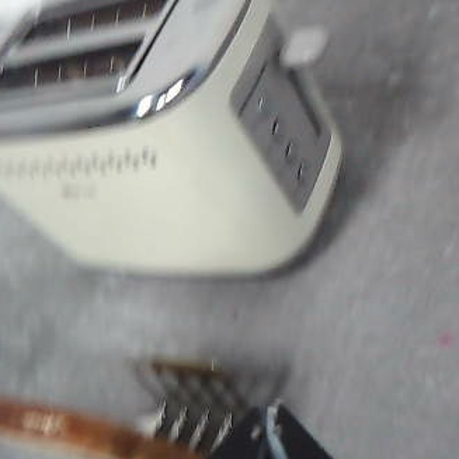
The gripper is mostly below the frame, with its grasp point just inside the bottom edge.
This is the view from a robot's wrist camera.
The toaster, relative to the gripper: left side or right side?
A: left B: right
A
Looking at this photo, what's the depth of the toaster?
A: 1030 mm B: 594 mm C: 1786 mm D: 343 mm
D
